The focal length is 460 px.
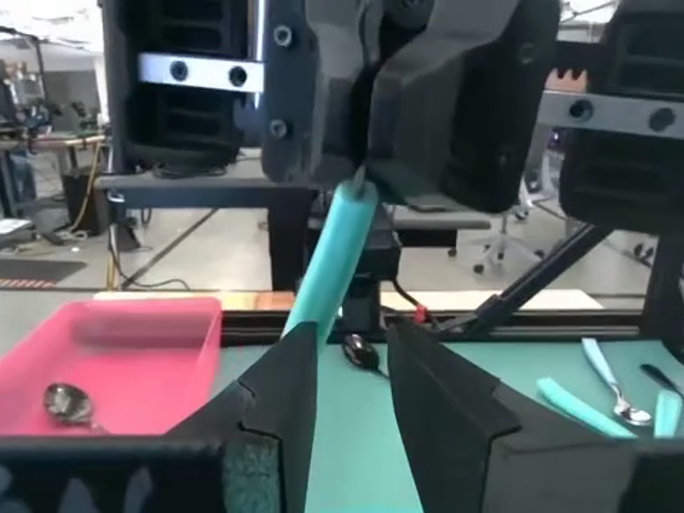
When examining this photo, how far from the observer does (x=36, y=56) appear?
3892mm

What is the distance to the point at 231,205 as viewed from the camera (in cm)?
91.0

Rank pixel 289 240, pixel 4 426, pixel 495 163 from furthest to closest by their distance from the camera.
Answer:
1. pixel 289 240
2. pixel 4 426
3. pixel 495 163

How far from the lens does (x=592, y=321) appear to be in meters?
0.595

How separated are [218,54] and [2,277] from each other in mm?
3773

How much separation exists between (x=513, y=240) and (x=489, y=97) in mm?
3541

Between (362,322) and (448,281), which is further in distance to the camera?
(448,281)

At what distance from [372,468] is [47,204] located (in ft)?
15.824

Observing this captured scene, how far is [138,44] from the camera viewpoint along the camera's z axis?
146 mm

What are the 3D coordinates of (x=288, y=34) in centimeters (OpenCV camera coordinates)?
(-1.5, -6.0, 12.4)

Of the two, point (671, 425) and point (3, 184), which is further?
point (3, 184)

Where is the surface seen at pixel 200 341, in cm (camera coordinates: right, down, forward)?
(-16.9, 10.1, 53.7)

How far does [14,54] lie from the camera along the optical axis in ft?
12.633

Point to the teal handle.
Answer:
(335, 248)

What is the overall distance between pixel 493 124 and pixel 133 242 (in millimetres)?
3985

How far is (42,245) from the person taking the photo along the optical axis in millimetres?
3735

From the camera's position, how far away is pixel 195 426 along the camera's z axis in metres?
0.059

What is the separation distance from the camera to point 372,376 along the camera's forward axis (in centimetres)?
49.4
